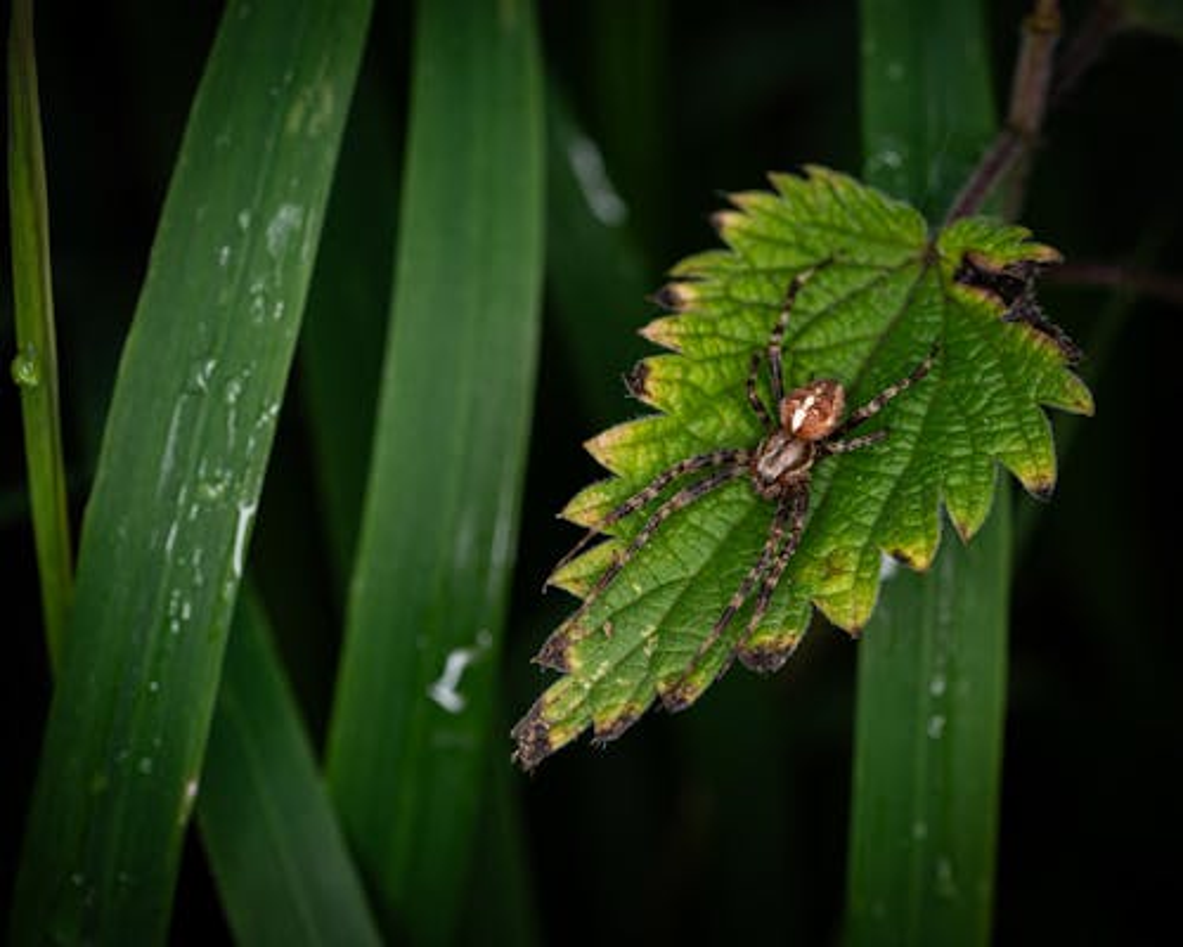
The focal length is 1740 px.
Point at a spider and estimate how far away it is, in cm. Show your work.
Location: (765, 472)
Edge pixels: (571, 623), (931, 353)
Size in the image = √((931 − 571)² + (623 − 353)²) = 450 px
Actual size ≈ 2.9 cm
Depth = focal length × actual size / size in the image = 1740 × 2.9 / 450 = 11.2 cm
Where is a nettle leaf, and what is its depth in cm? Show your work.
Location: (850, 495)
Edge pixels: (519, 761), (997, 226)
Size in the image = √((997 − 519)² + (761 − 226)²) = 717 px
Actual size ≈ 4.5 cm
Depth = focal length × actual size / size in the image = 1740 × 4.5 / 717 = 10.9 cm
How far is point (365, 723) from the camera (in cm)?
12.7
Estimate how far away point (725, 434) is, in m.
0.11
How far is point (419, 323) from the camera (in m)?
0.13
